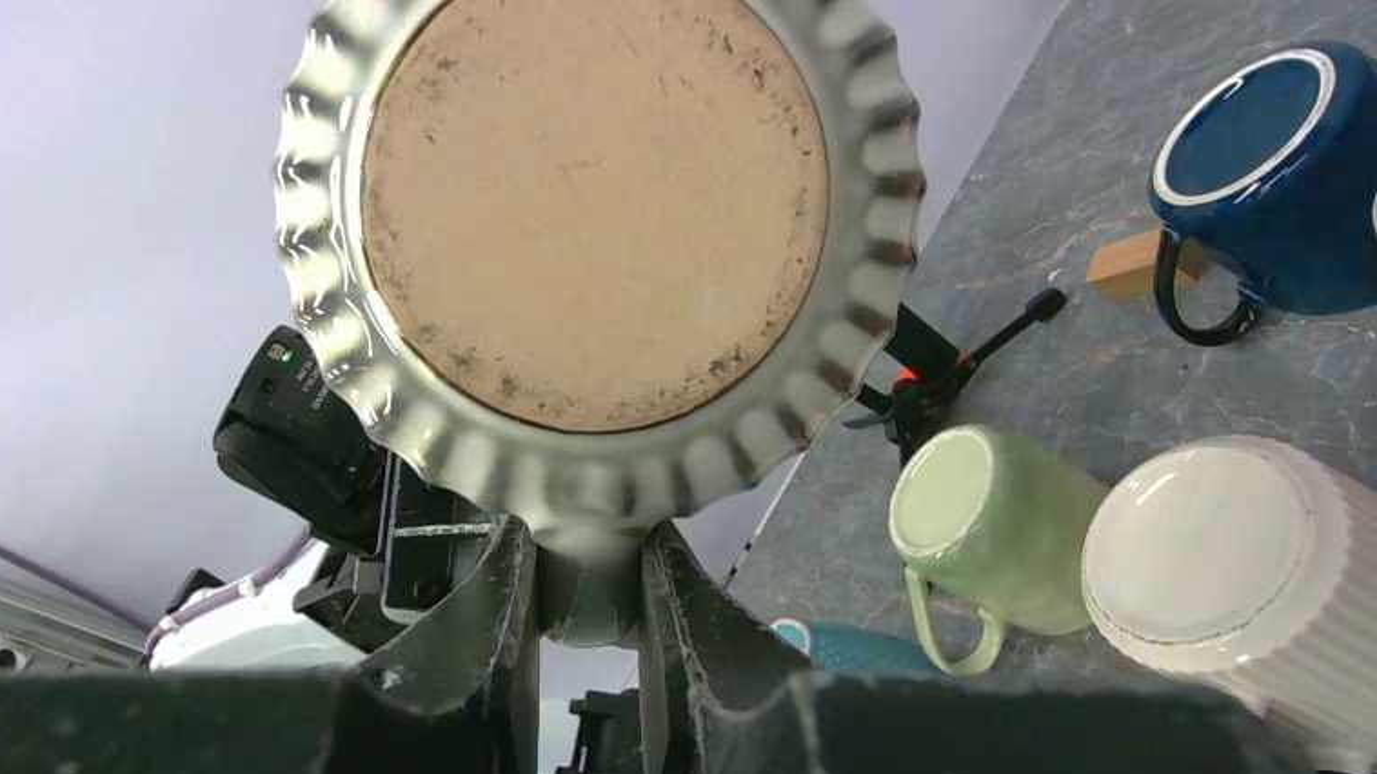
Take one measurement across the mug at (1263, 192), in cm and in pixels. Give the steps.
Real size ≈ 11.2 cm
Edge pixels: (1263, 59), (1263, 311)
Size in pixels = 311 − 59 = 252 px
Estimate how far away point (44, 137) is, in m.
0.647
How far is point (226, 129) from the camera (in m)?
0.661
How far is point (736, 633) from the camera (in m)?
0.088
